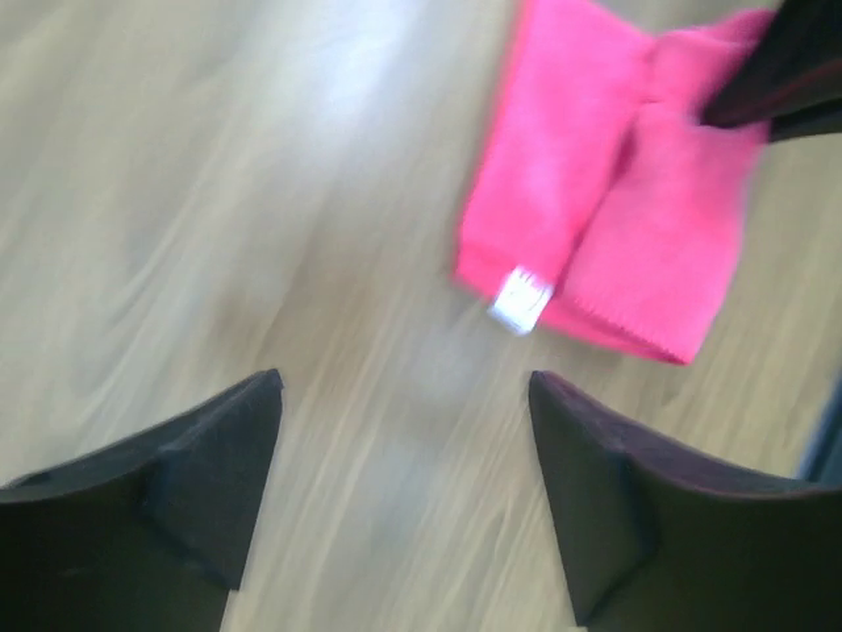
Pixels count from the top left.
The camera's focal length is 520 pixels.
Operator: Looking at the picture, what's the actual width of the small white tag at 524,295, in mm?
Robot: 24
Operator: From the camera, how far is the small white tag at 524,295, in mm?
Robot: 263
Operator: At what distance from the camera does the pinkish-red towel at 607,196 appear, in mm?
Robot: 255
